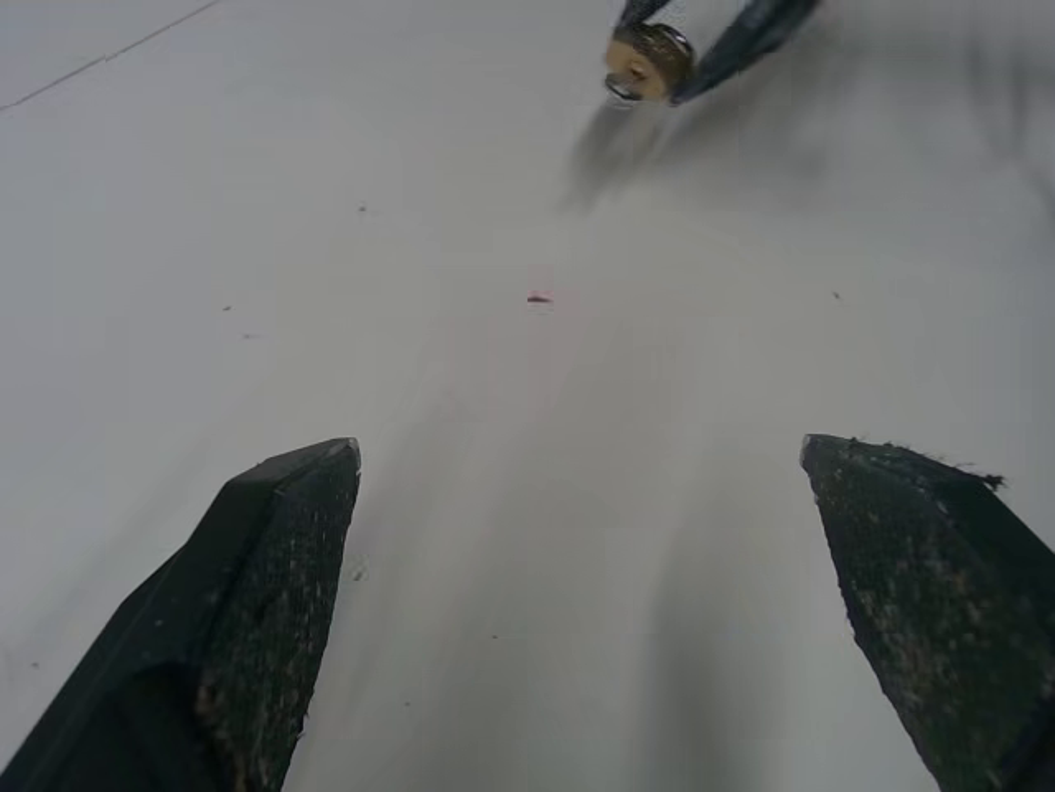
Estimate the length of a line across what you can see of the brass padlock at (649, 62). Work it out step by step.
Physical span: about 2.9 cm
Edge pixels: (607, 62), (693, 62)
Span in the image = 693 - 607 = 86 px
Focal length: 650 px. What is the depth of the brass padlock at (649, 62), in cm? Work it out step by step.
Depth = focal length * physical span / span in the image = 650 * 2.9 / 86 = 21.9 cm
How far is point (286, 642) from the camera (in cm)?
7.2
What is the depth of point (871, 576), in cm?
8.3
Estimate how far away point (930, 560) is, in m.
0.07
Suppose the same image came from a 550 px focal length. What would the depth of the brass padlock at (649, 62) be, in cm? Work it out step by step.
Depth = focal length * physical span / span in the image = 550 * 2.9 / 86 = 18.5 cm
